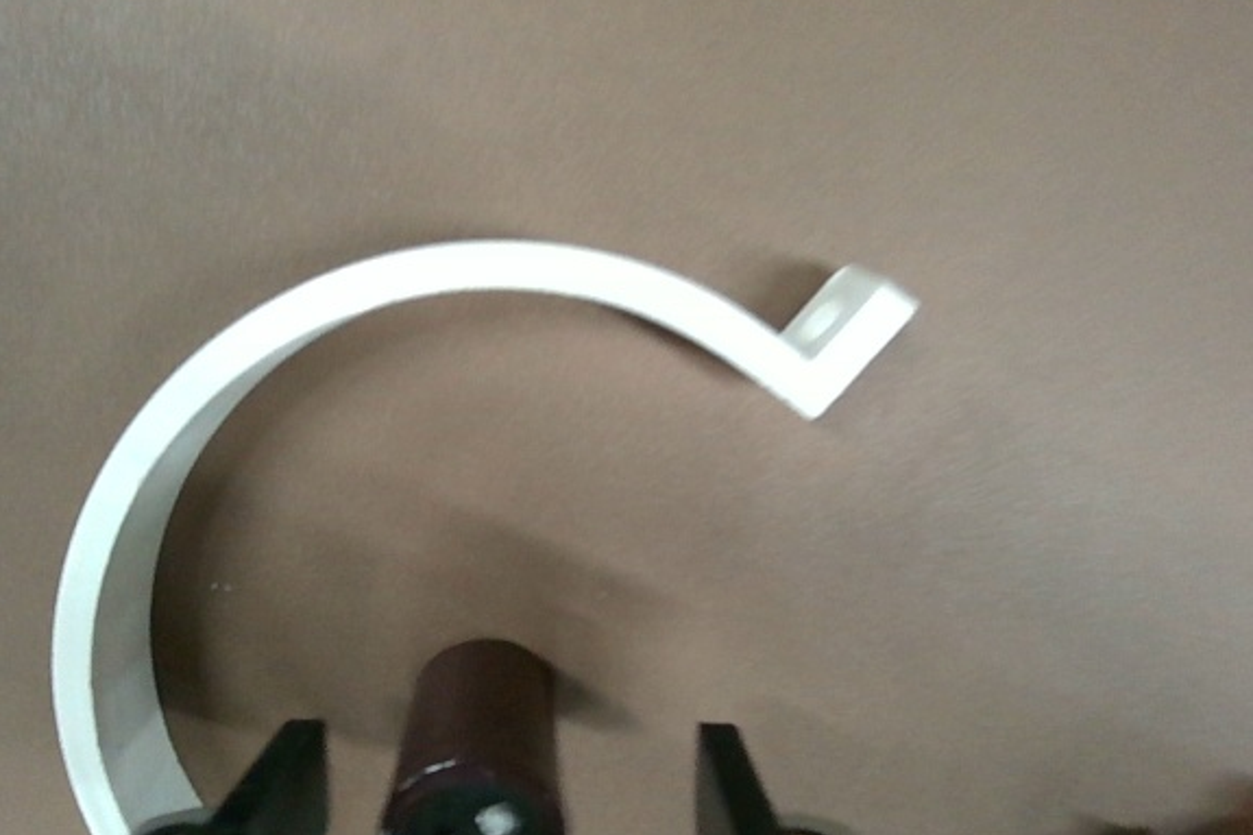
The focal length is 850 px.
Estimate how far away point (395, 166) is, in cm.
14.8
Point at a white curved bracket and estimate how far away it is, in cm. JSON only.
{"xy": [127, 775], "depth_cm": 15.2}
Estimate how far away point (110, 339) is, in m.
0.153
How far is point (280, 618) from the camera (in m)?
0.164
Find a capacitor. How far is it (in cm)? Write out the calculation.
Location: (476, 818)
Edge pixels: (399, 758), (561, 800)
Apparent span = √((561 - 399)² + (800 - 758)²) = 167 px
Actual span ≈ 2.7 cm
Depth = focal length × actual span / apparent span = 850 × 2.7 / 167 = 13.7 cm
